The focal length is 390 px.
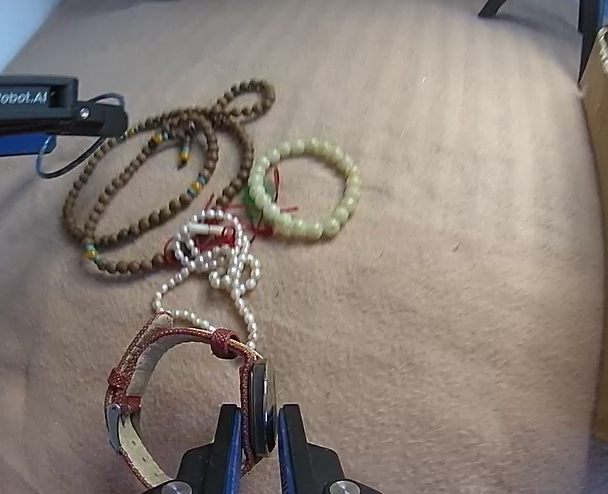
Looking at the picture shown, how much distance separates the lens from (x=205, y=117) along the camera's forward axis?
0.232m

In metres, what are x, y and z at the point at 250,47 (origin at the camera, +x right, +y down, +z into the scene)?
(-0.037, -0.160, 0.278)

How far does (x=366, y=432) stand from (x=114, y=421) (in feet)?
0.309

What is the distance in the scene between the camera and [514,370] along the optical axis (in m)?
0.140

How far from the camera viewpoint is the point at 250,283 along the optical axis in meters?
0.170

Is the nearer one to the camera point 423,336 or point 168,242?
point 423,336

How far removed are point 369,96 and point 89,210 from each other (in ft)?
0.606

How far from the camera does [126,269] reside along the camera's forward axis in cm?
17.9

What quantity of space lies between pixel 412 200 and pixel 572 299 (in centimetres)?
9.3

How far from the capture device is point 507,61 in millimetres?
250

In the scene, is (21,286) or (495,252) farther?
(21,286)

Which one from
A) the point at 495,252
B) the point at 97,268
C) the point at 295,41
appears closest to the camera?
the point at 495,252

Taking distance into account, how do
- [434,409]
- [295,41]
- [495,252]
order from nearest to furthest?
1. [434,409]
2. [495,252]
3. [295,41]

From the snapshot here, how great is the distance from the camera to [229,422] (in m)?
0.100

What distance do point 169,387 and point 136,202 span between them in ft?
0.360

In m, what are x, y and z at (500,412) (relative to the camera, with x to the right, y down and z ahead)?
(0.081, 0.062, 0.132)

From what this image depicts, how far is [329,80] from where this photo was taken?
24.3 cm

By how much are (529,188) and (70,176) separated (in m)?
0.283

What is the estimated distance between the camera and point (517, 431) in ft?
0.415

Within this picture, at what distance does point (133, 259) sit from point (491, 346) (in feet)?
0.575

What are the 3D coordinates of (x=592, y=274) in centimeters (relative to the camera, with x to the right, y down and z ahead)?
(14.6, 0.6, 15.7)

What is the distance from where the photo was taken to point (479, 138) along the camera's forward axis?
20.6cm
